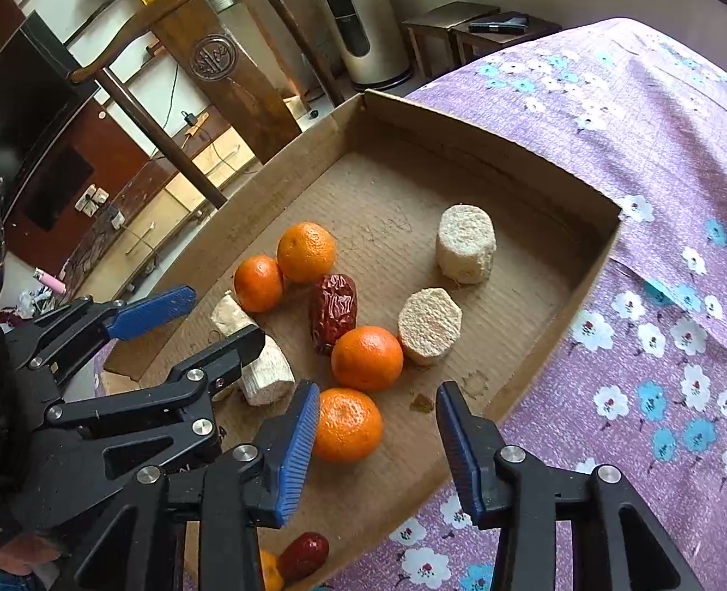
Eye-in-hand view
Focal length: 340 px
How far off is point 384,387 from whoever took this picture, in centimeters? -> 15.7
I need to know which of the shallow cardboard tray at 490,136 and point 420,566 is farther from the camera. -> shallow cardboard tray at 490,136
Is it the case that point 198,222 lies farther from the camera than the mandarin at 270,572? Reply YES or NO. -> YES
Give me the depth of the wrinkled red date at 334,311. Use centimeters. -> 17.0
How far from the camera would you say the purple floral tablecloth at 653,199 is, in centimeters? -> 16.0
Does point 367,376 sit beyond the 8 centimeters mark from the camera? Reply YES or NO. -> YES
